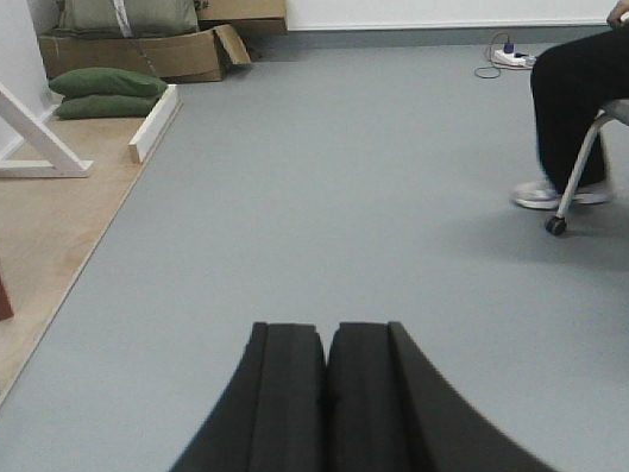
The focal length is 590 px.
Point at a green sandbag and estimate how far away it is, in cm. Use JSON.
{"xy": [82, 82], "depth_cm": 253.9}
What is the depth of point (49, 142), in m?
2.045
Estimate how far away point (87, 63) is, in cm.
296.8
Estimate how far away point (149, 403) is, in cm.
125.5
